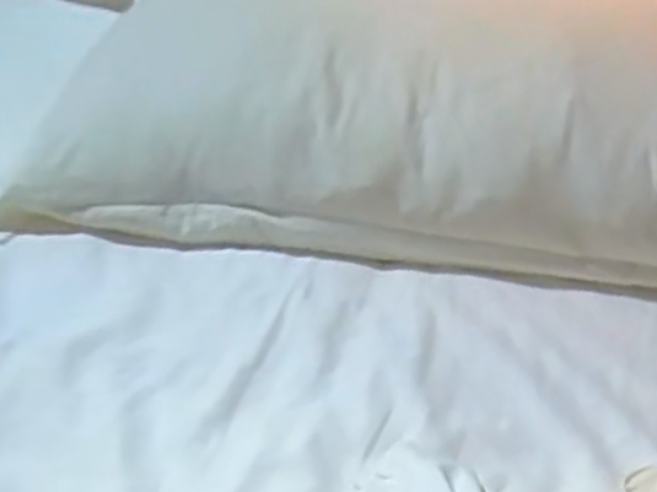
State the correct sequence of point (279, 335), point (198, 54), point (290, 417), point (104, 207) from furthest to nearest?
1. point (198, 54)
2. point (104, 207)
3. point (279, 335)
4. point (290, 417)

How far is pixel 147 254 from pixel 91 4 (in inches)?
15.53

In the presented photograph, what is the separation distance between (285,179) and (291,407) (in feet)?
0.777

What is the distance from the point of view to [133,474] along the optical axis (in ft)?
1.966

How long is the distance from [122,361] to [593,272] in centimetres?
39.4

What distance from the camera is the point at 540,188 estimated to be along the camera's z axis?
0.719m

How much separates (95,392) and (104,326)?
0.207ft

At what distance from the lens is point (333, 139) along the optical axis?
0.786m

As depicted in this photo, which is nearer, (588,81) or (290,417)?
(290,417)

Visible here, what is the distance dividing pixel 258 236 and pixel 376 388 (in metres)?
0.195

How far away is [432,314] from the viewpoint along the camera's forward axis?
0.716 metres

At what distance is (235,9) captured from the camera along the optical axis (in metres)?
0.902

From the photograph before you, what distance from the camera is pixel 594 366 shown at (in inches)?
26.54

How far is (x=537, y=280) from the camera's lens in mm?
748

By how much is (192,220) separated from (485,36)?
33.0cm

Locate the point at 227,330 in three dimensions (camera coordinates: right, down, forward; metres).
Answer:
(-0.078, 0.067, 0.701)

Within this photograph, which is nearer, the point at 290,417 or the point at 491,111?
the point at 290,417

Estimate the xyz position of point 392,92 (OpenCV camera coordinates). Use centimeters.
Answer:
(5.9, -14.2, 80.2)

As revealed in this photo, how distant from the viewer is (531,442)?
619 millimetres

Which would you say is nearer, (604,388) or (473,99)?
(604,388)

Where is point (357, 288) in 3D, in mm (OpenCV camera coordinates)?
(26, 37, 744)

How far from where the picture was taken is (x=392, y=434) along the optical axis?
2.038 ft

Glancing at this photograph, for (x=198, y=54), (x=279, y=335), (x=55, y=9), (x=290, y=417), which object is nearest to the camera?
(x=290, y=417)
